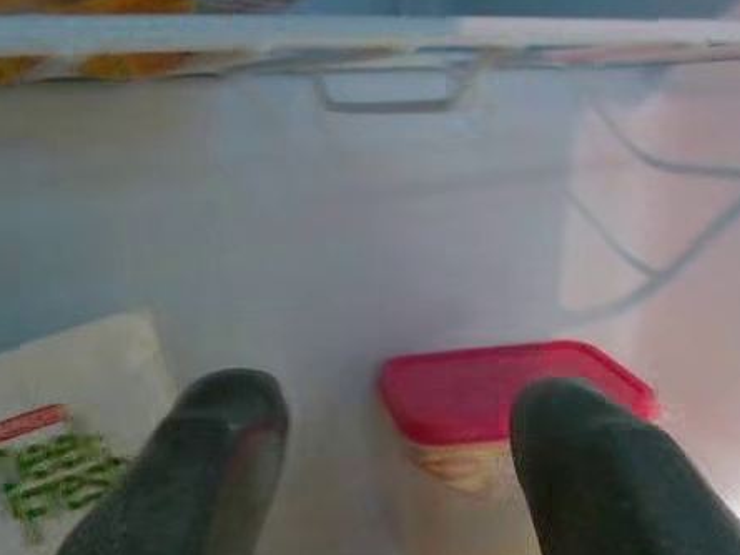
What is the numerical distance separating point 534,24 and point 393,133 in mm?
113

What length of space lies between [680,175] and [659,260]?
1.63 inches

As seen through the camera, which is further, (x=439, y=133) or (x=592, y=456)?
(x=439, y=133)

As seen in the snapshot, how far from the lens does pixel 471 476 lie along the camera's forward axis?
0.253 meters

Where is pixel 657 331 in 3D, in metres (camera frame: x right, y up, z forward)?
(0.141, -0.027, 0.334)

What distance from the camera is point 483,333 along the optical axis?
31.9cm

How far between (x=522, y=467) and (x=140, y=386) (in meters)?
0.122

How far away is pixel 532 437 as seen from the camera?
0.091m

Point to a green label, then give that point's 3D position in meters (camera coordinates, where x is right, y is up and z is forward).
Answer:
(34, 459), at (-0.085, -0.046, 0.164)

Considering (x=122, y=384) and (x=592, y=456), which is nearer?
(x=592, y=456)

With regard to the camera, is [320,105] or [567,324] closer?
[320,105]

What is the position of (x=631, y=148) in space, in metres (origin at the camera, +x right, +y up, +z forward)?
(0.119, 0.059, 0.317)

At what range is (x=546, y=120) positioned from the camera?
0.309m

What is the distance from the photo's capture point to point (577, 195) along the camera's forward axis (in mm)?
326

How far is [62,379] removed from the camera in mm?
171

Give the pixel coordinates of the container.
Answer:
[499,441]

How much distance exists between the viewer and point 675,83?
0.304 metres

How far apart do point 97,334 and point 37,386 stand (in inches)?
0.79

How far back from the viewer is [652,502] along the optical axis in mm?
65
